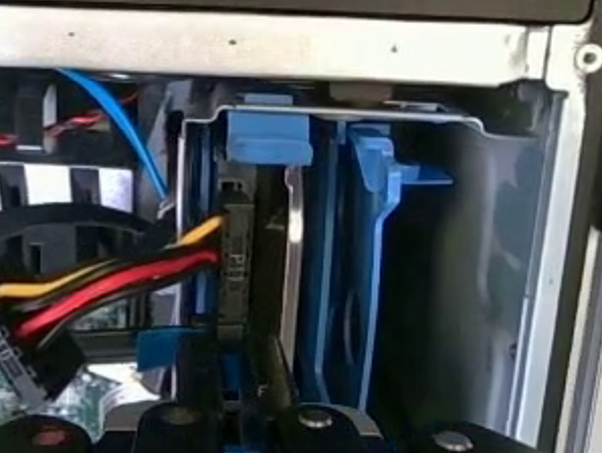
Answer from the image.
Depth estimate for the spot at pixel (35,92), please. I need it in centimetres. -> 19.6 centimetres.
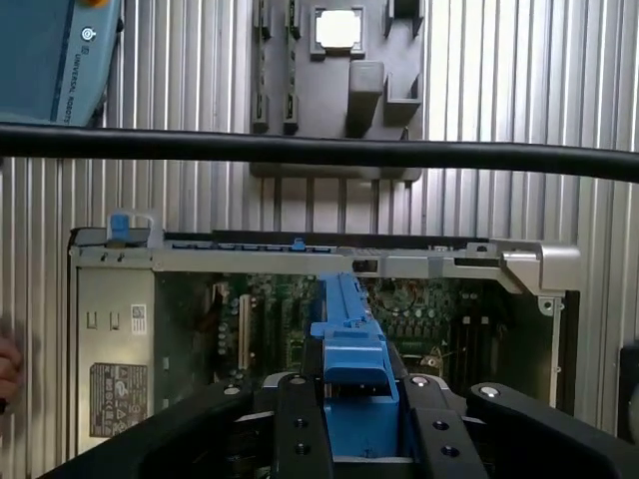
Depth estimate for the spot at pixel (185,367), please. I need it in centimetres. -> 39.3 centimetres.
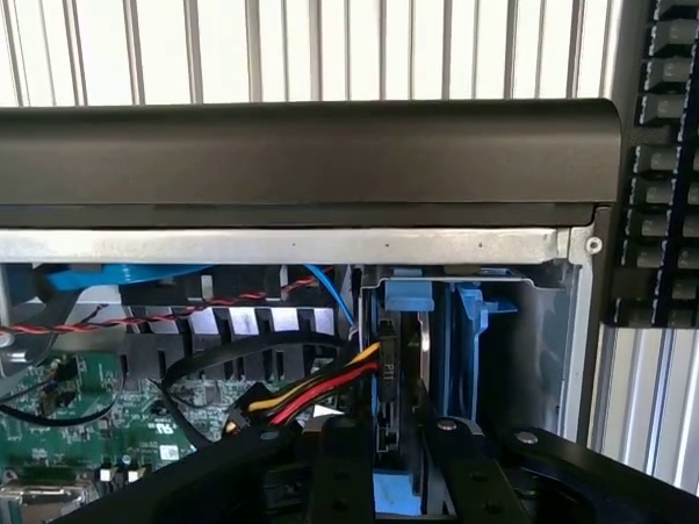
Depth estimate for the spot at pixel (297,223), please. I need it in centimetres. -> 13.9 centimetres.
